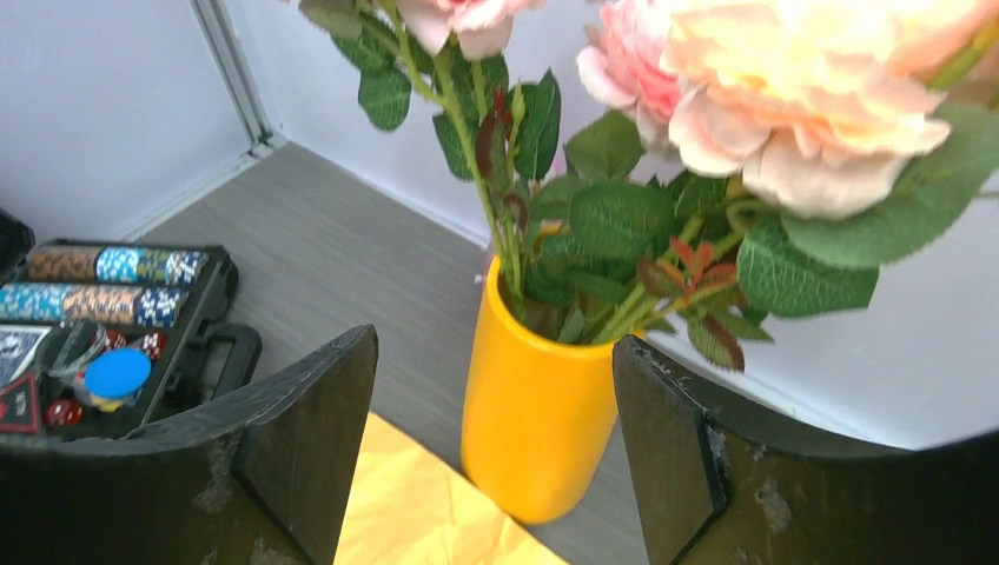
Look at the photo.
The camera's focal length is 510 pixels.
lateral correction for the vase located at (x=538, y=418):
right
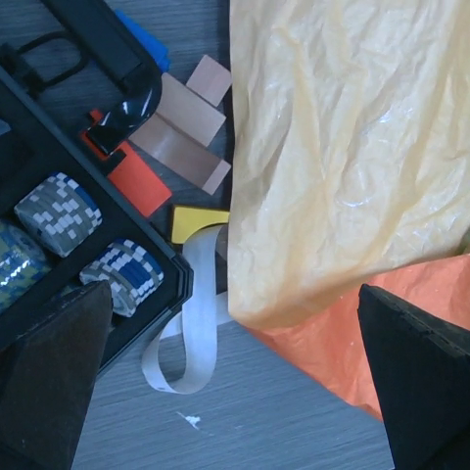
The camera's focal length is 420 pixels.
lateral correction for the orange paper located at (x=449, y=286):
right
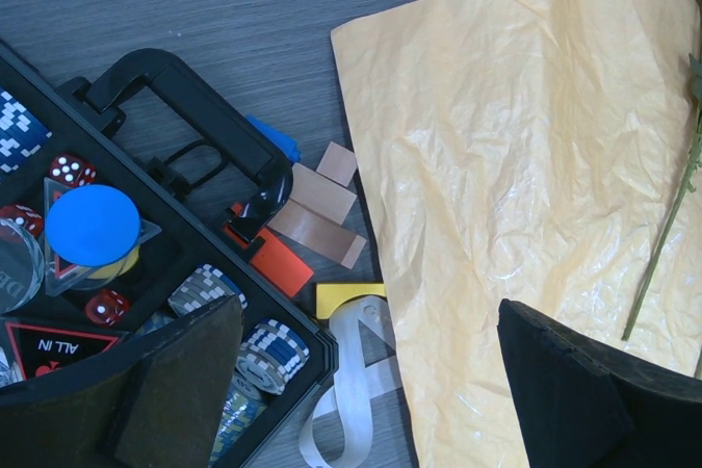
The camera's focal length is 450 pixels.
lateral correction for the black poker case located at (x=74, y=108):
left
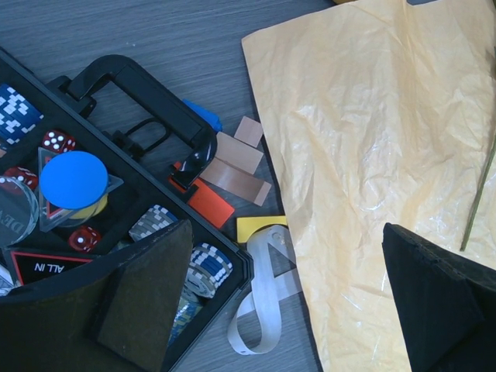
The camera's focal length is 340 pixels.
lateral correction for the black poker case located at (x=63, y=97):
left
